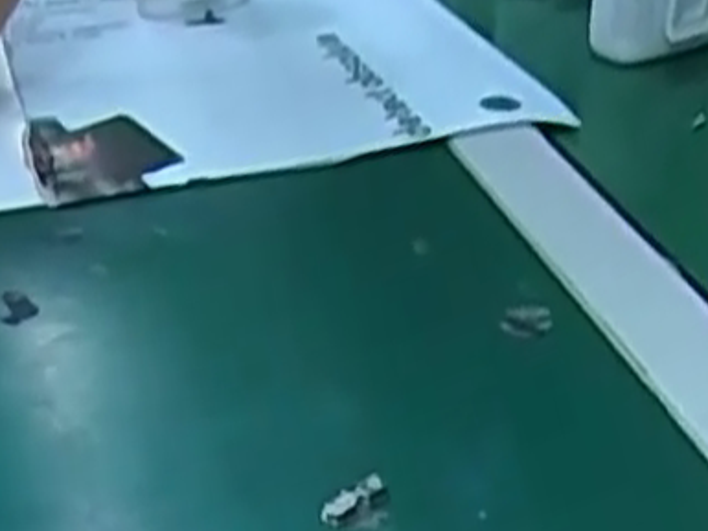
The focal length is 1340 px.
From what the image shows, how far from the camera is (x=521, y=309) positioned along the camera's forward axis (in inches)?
19.81

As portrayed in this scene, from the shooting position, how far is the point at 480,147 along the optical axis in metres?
0.644

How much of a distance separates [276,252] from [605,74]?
0.274m

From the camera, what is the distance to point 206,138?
75.4 centimetres

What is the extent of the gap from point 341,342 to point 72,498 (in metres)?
0.115

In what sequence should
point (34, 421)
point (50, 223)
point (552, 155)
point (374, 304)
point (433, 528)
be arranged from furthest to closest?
point (552, 155) → point (50, 223) → point (374, 304) → point (34, 421) → point (433, 528)

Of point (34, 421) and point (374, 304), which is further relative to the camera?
point (374, 304)

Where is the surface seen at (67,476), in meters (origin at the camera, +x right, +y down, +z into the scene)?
(-0.093, 0.069, 0.426)

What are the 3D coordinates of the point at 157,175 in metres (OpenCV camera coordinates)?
(-0.089, -0.041, 0.601)

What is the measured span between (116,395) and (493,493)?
13.4cm

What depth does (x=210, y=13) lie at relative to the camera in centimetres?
78.5

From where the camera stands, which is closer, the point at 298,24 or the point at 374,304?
the point at 374,304

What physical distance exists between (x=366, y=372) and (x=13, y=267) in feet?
0.581

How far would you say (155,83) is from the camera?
0.712 meters

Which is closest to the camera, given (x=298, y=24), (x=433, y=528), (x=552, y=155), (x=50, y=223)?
(x=433, y=528)

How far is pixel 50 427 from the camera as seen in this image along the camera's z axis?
1.473 ft

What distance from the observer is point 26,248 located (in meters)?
0.567

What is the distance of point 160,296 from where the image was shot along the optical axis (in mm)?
509

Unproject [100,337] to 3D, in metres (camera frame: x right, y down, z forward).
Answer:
(-0.095, 0.027, 0.494)

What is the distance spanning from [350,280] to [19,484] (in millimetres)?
155

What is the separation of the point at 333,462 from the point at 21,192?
253 mm

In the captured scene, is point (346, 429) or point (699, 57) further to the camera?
point (699, 57)

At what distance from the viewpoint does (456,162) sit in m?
0.612
